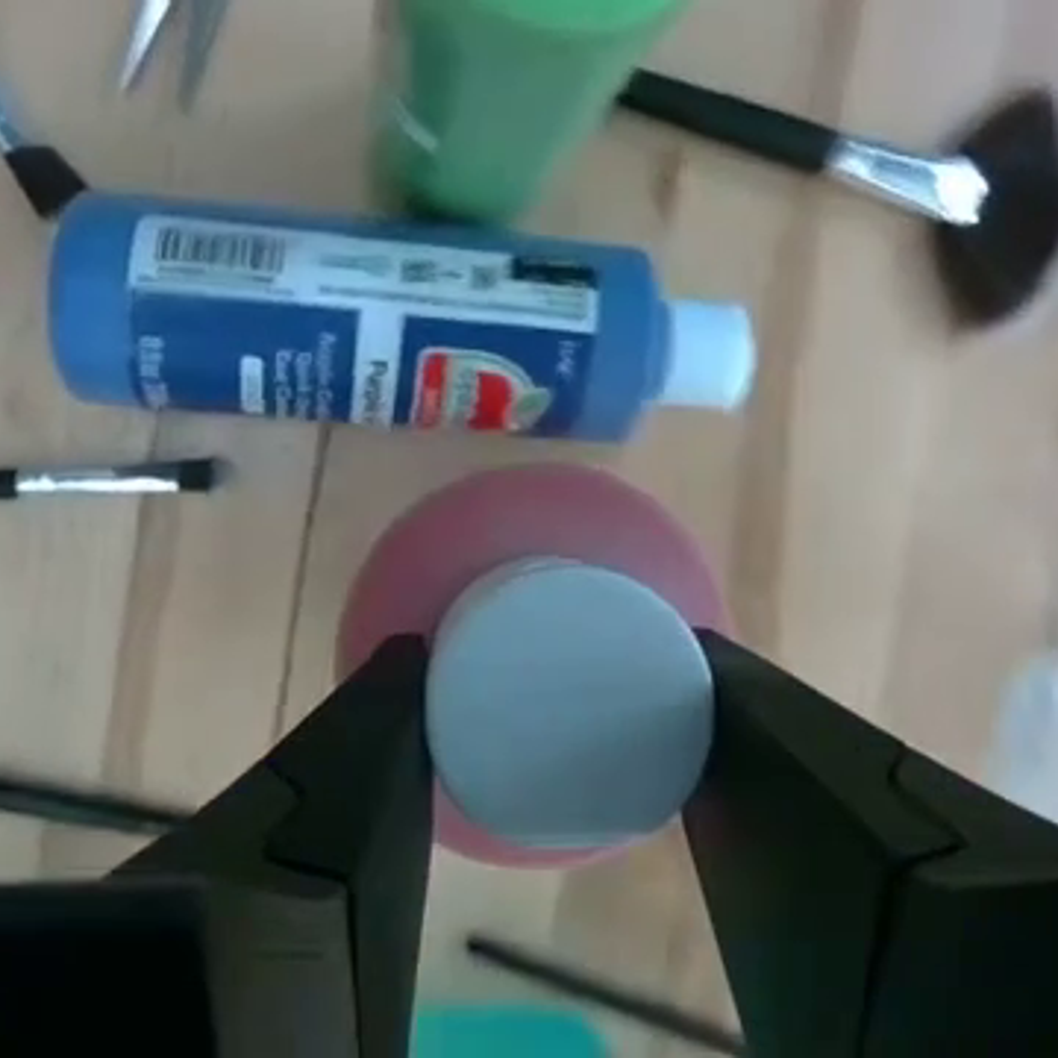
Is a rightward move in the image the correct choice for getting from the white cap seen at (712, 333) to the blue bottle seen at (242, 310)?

no

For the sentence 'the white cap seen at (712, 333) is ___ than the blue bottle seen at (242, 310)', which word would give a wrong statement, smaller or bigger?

bigger

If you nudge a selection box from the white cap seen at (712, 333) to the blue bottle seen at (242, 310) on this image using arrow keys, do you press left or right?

left

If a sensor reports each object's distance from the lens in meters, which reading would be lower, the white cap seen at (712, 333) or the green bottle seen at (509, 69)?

the green bottle

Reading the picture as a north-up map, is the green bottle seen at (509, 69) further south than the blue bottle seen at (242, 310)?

no

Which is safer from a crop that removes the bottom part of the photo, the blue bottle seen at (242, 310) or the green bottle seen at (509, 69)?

the green bottle

